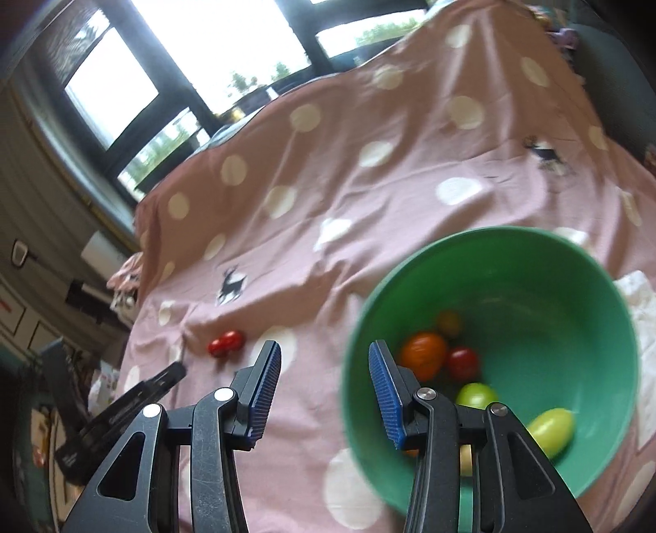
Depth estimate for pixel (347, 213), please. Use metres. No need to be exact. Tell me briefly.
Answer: The camera is separated from pixel (347, 213) by 0.37 meters.
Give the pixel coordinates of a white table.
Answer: I don't see the white table anywhere in the frame.
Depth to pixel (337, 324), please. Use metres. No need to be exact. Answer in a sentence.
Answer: Seen from the camera, pixel (337, 324) lies at a depth of 0.24 meters.
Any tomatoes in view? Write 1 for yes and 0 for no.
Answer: 1
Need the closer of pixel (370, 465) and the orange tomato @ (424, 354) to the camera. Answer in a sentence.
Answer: Looking at pixel (370, 465) and the orange tomato @ (424, 354), what sits nearer the lens is pixel (370, 465).
